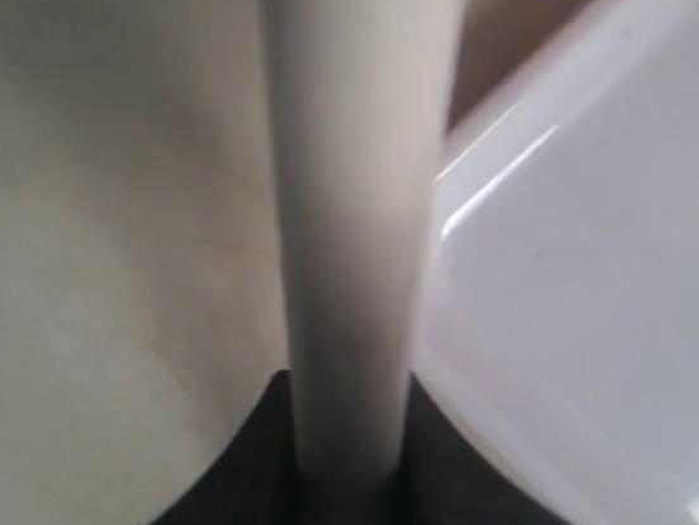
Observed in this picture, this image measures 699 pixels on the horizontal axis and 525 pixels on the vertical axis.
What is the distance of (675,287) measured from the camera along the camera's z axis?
0.495ft

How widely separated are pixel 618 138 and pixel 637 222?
20mm

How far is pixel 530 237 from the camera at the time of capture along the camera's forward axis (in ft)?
0.498

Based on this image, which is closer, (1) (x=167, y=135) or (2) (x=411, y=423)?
(2) (x=411, y=423)

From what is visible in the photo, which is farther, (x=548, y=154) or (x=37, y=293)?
(x=37, y=293)

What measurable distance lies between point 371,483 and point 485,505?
2.2 centimetres

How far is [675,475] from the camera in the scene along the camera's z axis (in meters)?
0.161

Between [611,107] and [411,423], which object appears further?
[611,107]

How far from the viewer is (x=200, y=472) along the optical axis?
174 millimetres

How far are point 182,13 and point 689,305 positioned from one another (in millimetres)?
140

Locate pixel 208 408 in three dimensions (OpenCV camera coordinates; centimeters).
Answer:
(-3.8, 3.9, 17.0)

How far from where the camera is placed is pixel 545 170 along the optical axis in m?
0.147

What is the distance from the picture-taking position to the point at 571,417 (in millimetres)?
160

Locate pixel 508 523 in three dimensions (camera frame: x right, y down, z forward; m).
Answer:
(0.017, 0.028, 0.070)

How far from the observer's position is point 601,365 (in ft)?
0.514

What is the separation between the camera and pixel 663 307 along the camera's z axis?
0.499 ft

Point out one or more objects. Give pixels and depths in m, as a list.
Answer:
- tray (590, 282): 0.153 m
